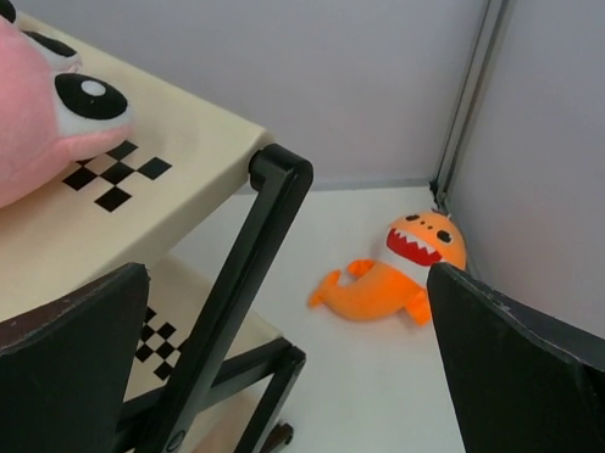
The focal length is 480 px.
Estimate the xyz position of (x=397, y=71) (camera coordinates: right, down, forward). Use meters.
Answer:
(0.140, -0.230, 0.698)

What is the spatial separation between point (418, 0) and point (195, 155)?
52.1 centimetres

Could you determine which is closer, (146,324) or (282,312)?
(146,324)

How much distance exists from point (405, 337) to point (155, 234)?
0.512 meters

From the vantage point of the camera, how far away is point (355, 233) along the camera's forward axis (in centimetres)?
76.4

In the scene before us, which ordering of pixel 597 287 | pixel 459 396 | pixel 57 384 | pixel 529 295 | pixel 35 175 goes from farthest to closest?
1. pixel 529 295
2. pixel 597 287
3. pixel 35 175
4. pixel 459 396
5. pixel 57 384

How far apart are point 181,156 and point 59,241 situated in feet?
0.213

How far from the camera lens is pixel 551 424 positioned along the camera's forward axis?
80 millimetres

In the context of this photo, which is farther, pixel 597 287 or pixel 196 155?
pixel 597 287

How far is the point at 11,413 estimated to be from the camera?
3.08 inches

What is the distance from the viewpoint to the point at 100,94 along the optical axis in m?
0.193

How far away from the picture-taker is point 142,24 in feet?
2.004

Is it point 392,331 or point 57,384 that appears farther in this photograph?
point 392,331

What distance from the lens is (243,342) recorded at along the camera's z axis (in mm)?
380

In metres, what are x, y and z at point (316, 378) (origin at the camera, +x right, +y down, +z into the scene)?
(0.018, 0.190, 0.607)

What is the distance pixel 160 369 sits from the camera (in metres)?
0.369

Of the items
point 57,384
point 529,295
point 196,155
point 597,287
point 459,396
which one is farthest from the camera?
point 529,295

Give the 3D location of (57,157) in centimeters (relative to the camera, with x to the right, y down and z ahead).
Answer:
(-9.8, -2.8, 18.9)

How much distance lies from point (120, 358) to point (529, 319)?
100 mm

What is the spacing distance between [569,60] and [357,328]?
1.348ft

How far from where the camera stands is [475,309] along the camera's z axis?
113 mm

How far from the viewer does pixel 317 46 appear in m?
0.657

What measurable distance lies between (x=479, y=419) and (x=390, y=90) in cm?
66.6
